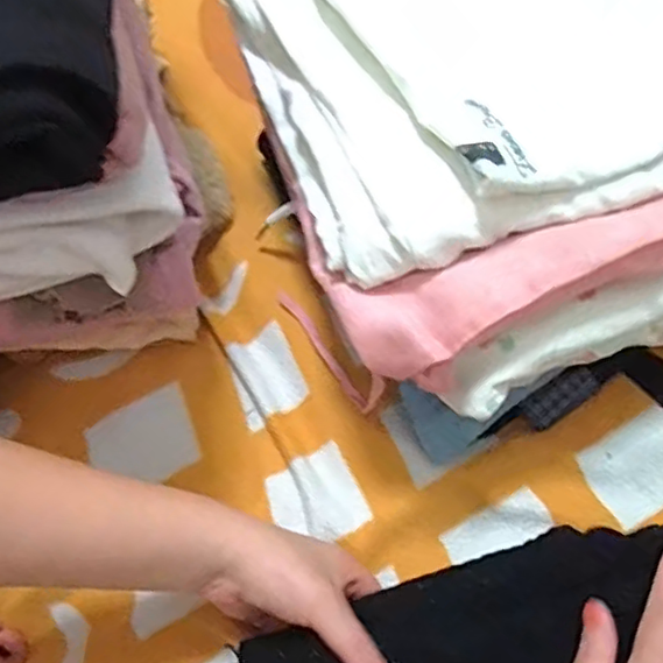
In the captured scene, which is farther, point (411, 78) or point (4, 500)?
point (411, 78)

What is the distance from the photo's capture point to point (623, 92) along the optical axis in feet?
1.153

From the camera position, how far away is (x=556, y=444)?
444 mm

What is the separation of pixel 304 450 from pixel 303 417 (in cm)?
2.1

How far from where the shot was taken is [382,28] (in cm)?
36.9

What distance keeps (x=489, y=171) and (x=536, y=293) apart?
6.0 cm

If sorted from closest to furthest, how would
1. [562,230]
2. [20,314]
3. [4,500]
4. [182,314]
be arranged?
[4,500] < [562,230] < [20,314] < [182,314]

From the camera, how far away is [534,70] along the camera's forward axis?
1.175 feet

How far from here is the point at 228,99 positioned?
566 millimetres

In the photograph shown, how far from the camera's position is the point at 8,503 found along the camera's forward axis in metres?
0.300

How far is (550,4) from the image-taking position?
0.369 metres

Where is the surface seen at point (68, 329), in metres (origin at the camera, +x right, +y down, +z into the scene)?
(-0.160, 0.000, 0.438)

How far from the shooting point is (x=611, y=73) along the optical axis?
35.6 cm

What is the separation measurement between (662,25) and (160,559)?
0.366m

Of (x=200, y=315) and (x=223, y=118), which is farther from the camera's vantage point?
(x=223, y=118)

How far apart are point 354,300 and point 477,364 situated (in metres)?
0.071

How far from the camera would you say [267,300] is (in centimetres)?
49.9

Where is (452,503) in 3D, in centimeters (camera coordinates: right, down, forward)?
(7.7, 11.0, 43.3)

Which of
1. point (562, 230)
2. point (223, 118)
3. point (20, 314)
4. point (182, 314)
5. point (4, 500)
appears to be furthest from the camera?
point (223, 118)

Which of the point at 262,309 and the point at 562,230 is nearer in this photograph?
the point at 562,230

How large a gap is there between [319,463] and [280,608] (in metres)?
0.106

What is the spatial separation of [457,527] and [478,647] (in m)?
0.078

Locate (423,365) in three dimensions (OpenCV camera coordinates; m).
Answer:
(0.045, 0.017, 0.338)
